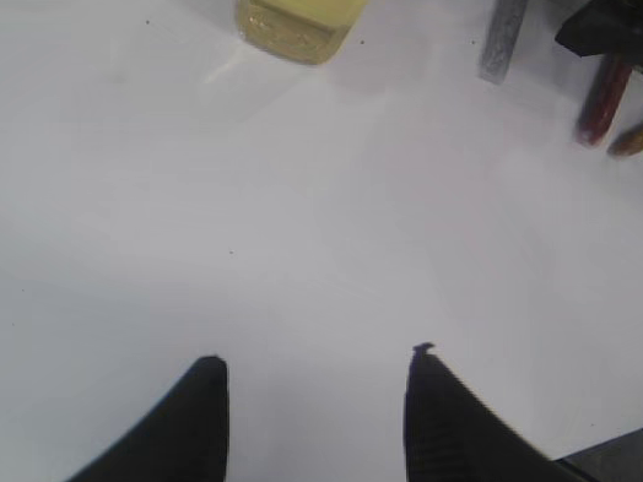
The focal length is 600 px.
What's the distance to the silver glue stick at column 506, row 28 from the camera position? Roughly 35 centimeters.
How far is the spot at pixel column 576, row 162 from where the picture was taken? About 36 centimeters.
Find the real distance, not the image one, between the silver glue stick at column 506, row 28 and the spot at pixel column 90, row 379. I get 29 centimeters.
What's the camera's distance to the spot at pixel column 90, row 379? Roughly 30 centimeters.
